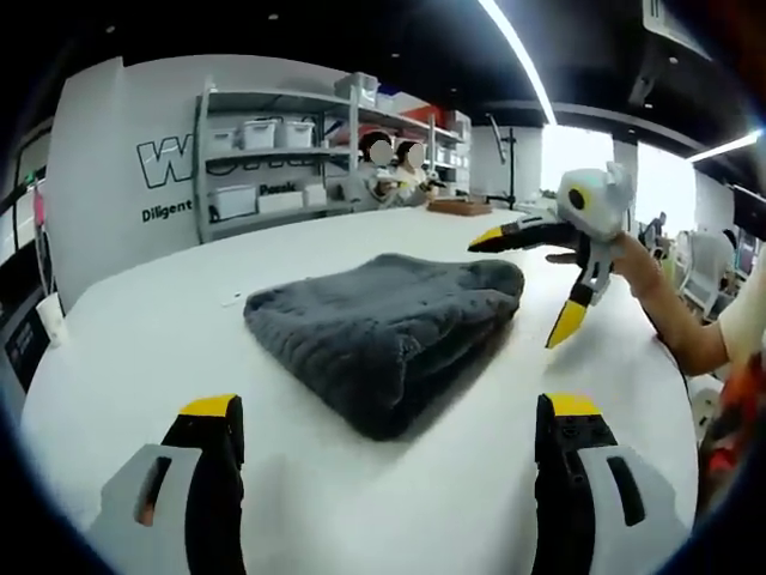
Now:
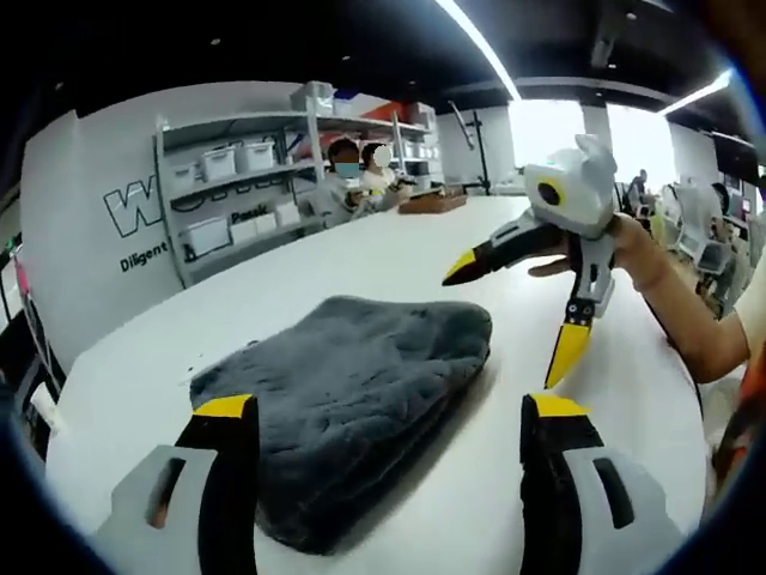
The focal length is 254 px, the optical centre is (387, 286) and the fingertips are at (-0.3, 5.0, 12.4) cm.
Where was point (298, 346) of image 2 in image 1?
[360, 282]
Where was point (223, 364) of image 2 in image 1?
[283, 288]
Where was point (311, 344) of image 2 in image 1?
[372, 282]
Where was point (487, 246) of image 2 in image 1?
[513, 226]
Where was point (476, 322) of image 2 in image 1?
[513, 275]
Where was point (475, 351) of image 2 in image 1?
[513, 293]
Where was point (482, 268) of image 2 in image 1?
[505, 244]
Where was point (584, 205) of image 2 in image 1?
[601, 215]
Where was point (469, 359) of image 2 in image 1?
[509, 297]
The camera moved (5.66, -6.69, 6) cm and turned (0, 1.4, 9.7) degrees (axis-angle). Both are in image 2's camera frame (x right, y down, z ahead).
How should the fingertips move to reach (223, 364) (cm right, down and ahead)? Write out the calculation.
Same point in image 1: (283, 288)
Lens distortion: too large to triangulate
Depth by eye ≈ 24.5 cm
Right of the camera ≈ -19.4 cm
Down from the camera ≈ 9.2 cm
Offset = (right, down, depth) − fingertips = (-19.4, 9.2, 24.5) − (-0.3, 5.0, 12.4) = (-19.1, 4.2, 12.1) cm
Between the fingers? no
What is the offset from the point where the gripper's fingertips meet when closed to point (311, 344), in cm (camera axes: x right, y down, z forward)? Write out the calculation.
Same point in image 1: (372, 282)
Lens distortion: small
Without the rotation = (372, 282) rotated by (0, -1.4, -9.7) degrees = (365, 285)
Parallax in y = 285 − 344 = -59 px
Pixels from centre = 285 − 286 = -1 px
Depth = (focal length × move down − pixels from centre × move ahead) / parallax = (254 × (-6.69) − (-1) × 6) / (-59) = (-1699.26 − (-6)) / (-59) = -1693.26 / (-59) = 28.7 cm
Right of the camera ≈ -8.9 cm
Down from the camera ≈ 6.8 cm
Offset = (right, down, depth) − fingertips = (-8.9, 6.8, 28.7) − (-0.3, 5.0, 12.4) = (-8.6, 1.8, 16.3) cm
Between the fingers? no
